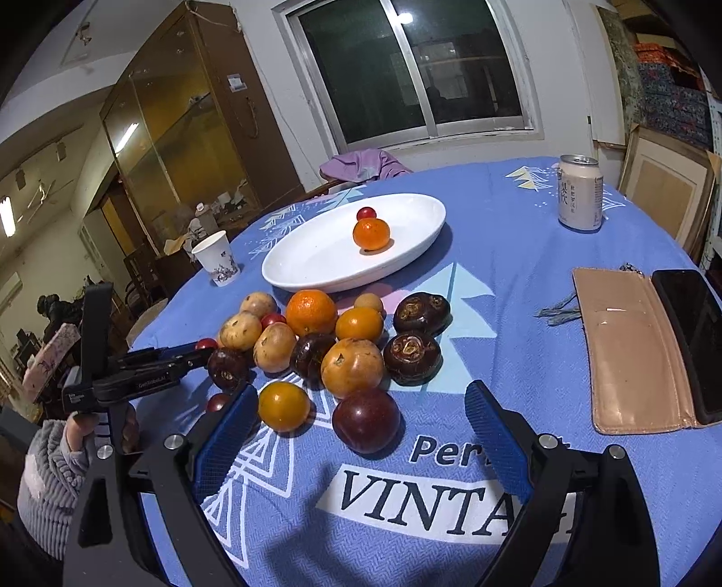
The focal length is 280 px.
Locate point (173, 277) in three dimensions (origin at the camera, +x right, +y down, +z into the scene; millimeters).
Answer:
(-1252, -203, 1521)

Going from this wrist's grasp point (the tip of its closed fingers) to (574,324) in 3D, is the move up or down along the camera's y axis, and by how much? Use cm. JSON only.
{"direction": "up", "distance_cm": 2.4}

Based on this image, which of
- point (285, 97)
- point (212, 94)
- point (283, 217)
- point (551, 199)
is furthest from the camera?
point (285, 97)

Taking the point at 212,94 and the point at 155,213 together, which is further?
the point at 155,213

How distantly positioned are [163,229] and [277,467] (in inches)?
81.41

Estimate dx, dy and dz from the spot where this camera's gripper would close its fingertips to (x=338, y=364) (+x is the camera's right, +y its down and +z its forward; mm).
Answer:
(-18, 1, 55)

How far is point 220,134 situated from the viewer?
40.37 inches

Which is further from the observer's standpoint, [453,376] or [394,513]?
[453,376]

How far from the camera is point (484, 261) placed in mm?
275

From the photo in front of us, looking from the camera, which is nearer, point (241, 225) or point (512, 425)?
point (512, 425)

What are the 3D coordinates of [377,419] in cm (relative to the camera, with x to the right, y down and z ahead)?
(0.8, 6.1, 14.3)

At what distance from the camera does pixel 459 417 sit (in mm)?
157

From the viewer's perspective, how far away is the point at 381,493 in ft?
0.434

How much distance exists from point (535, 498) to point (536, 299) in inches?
7.91

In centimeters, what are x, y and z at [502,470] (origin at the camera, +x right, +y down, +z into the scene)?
(4.6, 5.4, 7.2)

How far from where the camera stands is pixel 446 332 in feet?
0.719

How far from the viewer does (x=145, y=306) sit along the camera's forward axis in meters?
1.665

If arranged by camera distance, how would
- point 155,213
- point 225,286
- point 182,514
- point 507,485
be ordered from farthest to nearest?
point 155,213 → point 225,286 → point 507,485 → point 182,514

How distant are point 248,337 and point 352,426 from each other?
0.480 feet

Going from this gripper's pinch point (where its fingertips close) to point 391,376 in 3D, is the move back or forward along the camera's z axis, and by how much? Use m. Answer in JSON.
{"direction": "forward", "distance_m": 0.071}

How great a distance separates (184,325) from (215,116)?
1192 mm

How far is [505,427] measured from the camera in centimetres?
7.7

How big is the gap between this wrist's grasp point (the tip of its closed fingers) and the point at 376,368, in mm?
51

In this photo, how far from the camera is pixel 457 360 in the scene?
193mm

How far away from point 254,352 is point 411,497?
18.1 centimetres

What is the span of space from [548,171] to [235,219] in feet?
4.466

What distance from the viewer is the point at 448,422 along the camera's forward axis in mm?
157
